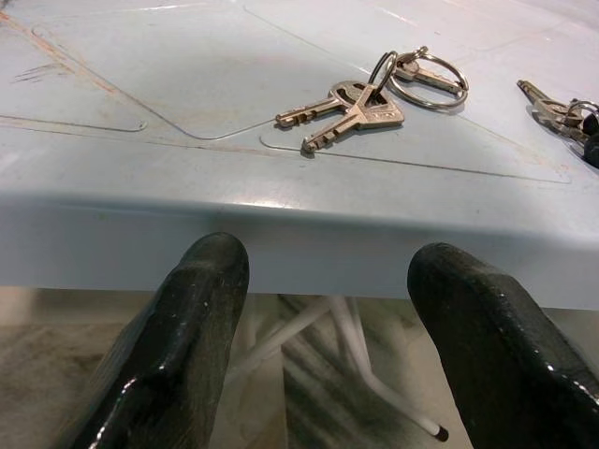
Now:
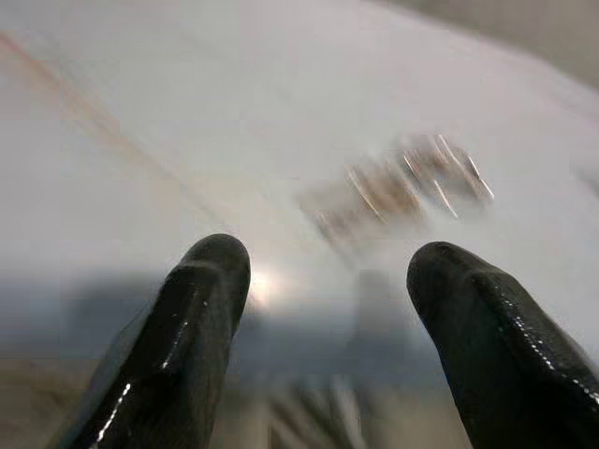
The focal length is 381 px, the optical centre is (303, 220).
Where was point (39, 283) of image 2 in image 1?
out of view
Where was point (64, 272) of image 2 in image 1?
[7, 186]
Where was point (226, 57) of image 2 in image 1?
out of view
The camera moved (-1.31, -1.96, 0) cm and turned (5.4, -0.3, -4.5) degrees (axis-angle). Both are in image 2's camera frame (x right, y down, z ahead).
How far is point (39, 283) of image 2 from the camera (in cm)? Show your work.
Match in image 1: out of view, so can't triangulate
Estimated depth ≈ 9.8 cm
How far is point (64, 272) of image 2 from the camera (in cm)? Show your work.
Match in image 1: (7, 186)
Lens distortion: small
Corrected for the turn = (7, 186) rotated by (-5.4, 0.3, 4.5) degrees = (14, 199)
Shift in y = 199 − 272 = -73 px
Pixels from centre = 199 − 220 = -21 px
Depth = (focal length × move down − pixels from centre × move ahead) / shift = (381 × (-1.96) − (-21) × 0) / (-73) = (-746.76 − 0) / (-73) = -746.76 / (-73) = 10.2 cm
